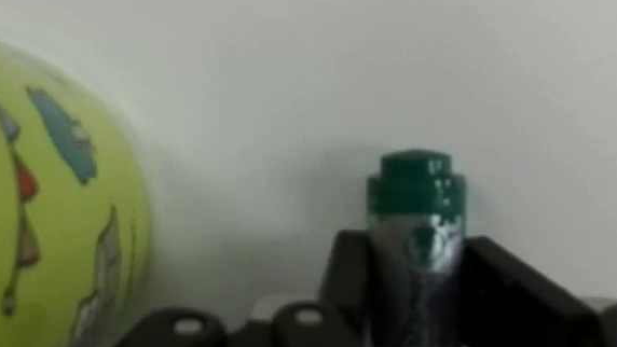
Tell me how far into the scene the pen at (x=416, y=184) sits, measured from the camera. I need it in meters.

The depth is 0.151 meters.

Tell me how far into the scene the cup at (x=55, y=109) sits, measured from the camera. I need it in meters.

The depth is 0.130 meters.

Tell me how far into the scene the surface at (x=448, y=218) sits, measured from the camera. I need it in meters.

The depth is 0.151 meters.

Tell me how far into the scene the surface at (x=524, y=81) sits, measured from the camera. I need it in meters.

The depth is 0.174 meters.

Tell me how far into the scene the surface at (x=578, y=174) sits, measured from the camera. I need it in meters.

The depth is 0.175 meters.

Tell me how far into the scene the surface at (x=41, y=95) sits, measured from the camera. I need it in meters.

The depth is 0.127 meters.

